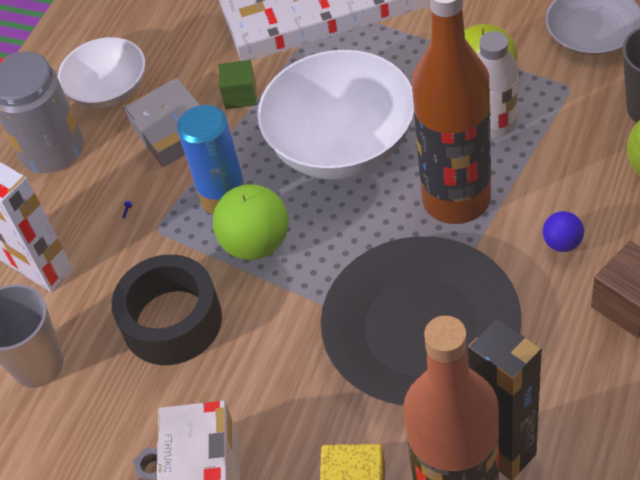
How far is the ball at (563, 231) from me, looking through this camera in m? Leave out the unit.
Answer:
1.2
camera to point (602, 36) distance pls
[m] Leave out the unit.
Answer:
1.4
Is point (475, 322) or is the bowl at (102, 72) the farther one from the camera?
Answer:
bowl at (102, 72)
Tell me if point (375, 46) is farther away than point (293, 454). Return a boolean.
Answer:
True
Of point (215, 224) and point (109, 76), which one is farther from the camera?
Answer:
point (109, 76)
